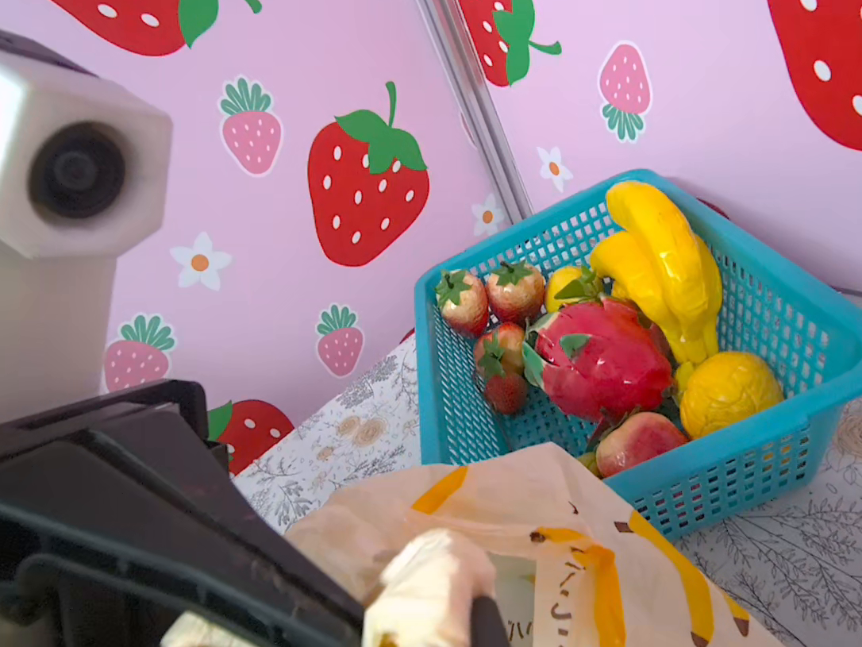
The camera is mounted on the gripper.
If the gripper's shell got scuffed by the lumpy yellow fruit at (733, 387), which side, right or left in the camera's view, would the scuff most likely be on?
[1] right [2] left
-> 1
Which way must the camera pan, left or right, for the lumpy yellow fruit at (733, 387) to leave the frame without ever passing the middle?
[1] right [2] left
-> 2
